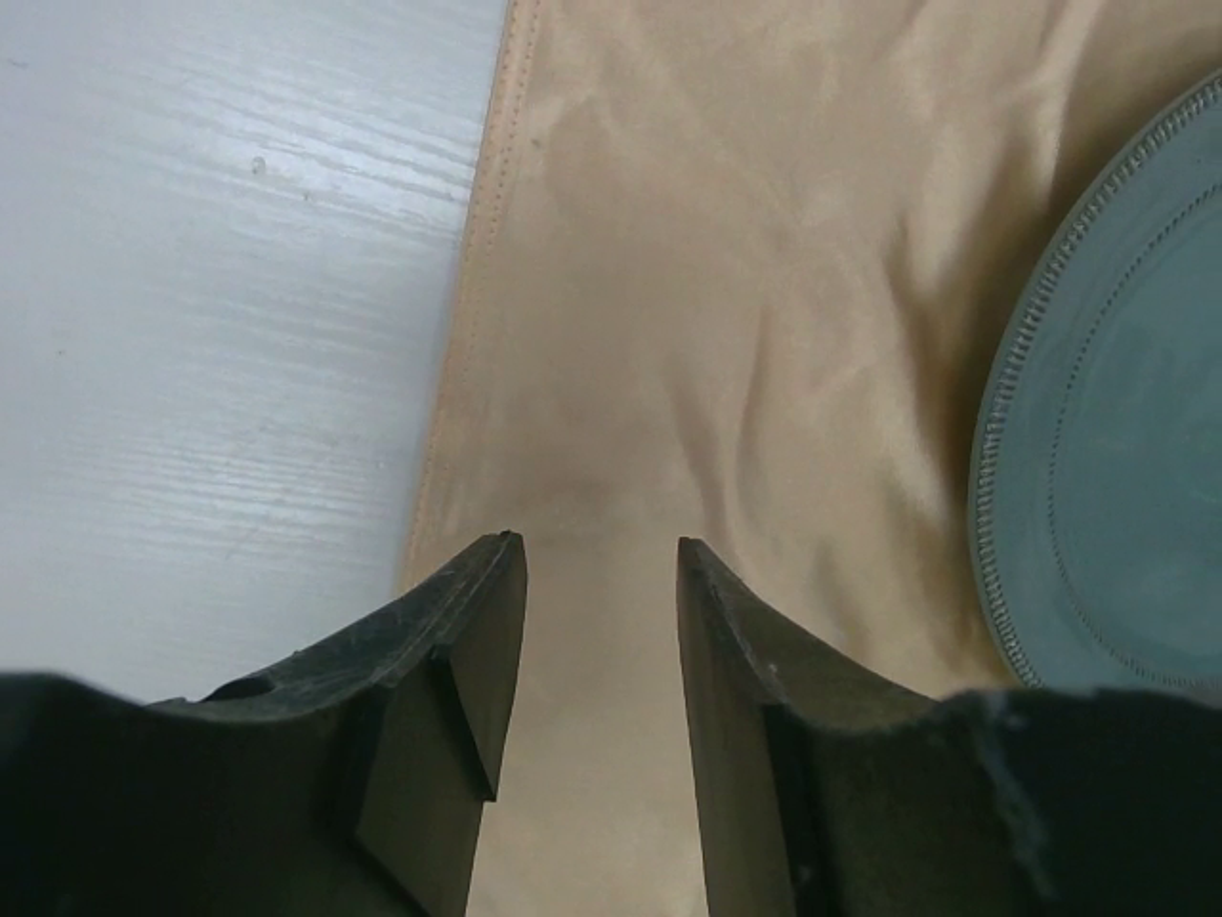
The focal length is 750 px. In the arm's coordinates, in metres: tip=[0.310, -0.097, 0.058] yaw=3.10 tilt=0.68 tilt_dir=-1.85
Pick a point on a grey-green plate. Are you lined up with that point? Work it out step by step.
Grey-green plate: at (1096, 459)
Spot straight below the gripper: (570, 488)
Offset right in the image: about 0.150 m
Offset up in the image: about 0.004 m
Image right, in the arm's axes = (cos(yaw), sin(yaw)) = (cos(3.10), sin(3.10)) = (-0.999, 0.042)
Image up, in the arm's axes = (-sin(yaw), cos(yaw)) = (-0.042, -0.999)
Move = offset right * image right + offset up * image up = 0.150 * (-0.999, 0.042) + 0.004 * (-0.042, -0.999) = (-0.150, 0.002) m
Target = tip + move = (0.310, -0.097) + (-0.150, 0.002) = (0.160, -0.095) m
Distance to move = sqrt((-0.150)^2 + 0.002^2) = 0.150 m
Lined up (within 0.02 m)? 0.150 >= 0.02, so no
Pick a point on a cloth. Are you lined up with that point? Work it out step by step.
Cloth: at (760, 224)
Spot straight below the gripper: (570, 488)
Offset right in the image: about 0.047 m
Offset up in the image: about 0.066 m
Image right, in the arm's axes = (cos(yaw), sin(yaw)) = (cos(3.10), sin(3.10)) = (-0.999, 0.042)
Image up, in the arm's axes = (-sin(yaw), cos(yaw)) = (-0.042, -0.999)
Move = offset right * image right + offset up * image up = 0.047 * (-0.999, 0.042) + 0.066 * (-0.042, -0.999) = (-0.050, -0.064) m
Target = tip + move = (0.310, -0.097) + (-0.050, -0.064) = (0.260, -0.161) m
Distance to move = sqrt((-0.050)^2 + (-0.064)^2) = 0.081 m
Lined up (within 0.02 m)? 0.081 >= 0.02, so no
